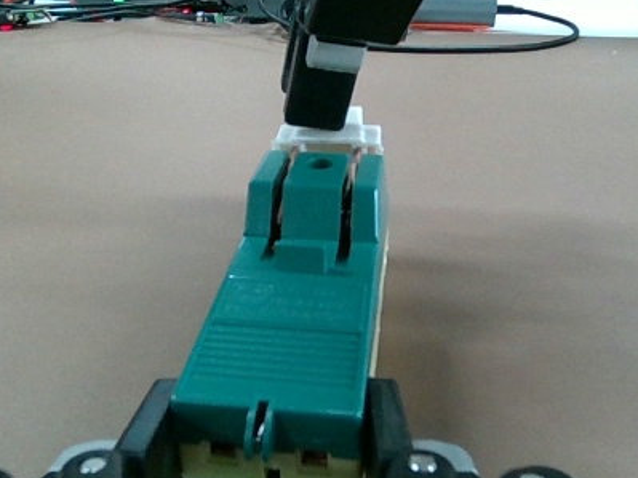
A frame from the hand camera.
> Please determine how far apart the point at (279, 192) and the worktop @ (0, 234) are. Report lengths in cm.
14.1 centimeters
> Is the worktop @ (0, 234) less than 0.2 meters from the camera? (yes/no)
no
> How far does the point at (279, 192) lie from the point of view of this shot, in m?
0.194 meters or so.
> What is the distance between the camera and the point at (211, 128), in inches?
I'd estimate 14.5 inches.
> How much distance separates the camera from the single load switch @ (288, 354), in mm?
It's 148 millimeters away.
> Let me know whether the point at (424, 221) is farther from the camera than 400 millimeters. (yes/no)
no
